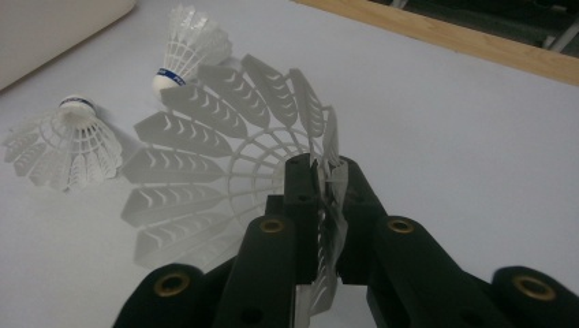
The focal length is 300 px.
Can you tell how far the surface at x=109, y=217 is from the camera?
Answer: Maybe 0.20 metres.
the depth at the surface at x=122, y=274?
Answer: 0.18 metres.
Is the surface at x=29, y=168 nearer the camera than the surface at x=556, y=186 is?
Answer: yes
